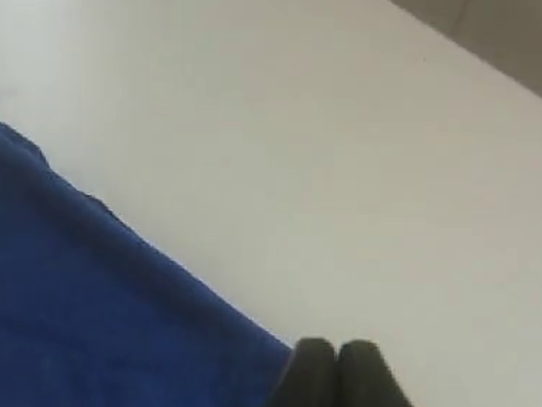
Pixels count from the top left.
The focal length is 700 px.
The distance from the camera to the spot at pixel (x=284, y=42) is 62 centimeters.
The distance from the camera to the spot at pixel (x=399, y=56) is 63 centimeters.
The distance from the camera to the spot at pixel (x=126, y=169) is 52 centimeters.
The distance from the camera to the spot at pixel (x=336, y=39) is 63 centimeters.
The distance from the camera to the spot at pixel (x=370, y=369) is 10 centimeters.
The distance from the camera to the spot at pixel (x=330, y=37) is 63 centimeters.
